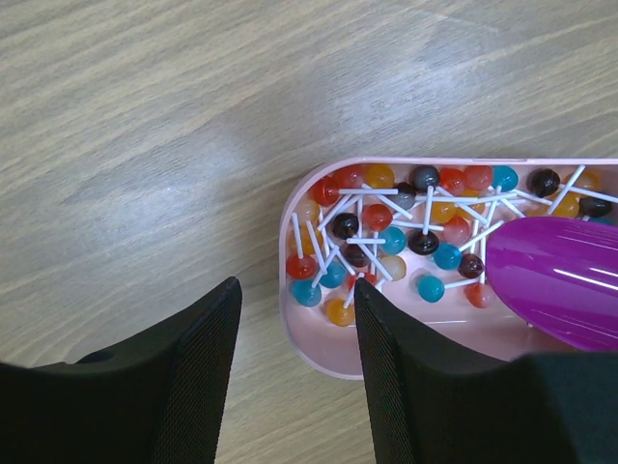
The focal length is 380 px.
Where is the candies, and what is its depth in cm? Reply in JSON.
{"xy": [386, 232], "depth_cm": 19.2}
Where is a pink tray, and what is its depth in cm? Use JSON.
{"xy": [284, 241], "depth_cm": 17.5}
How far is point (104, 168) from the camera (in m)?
0.185
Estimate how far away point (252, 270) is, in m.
0.204
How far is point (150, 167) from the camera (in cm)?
18.7
